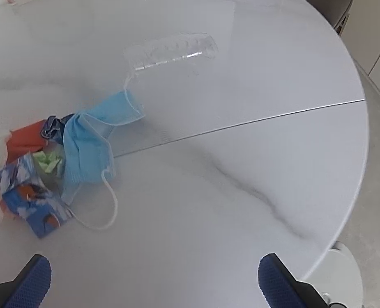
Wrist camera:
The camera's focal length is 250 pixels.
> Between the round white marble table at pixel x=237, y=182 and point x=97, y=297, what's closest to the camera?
Point x=97, y=297.
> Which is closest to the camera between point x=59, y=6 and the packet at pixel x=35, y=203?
The packet at pixel x=35, y=203.
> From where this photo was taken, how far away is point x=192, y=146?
30.6 centimetres.
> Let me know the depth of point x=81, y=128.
27.4 centimetres.
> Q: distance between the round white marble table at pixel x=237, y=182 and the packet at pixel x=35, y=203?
22.2 centimetres.
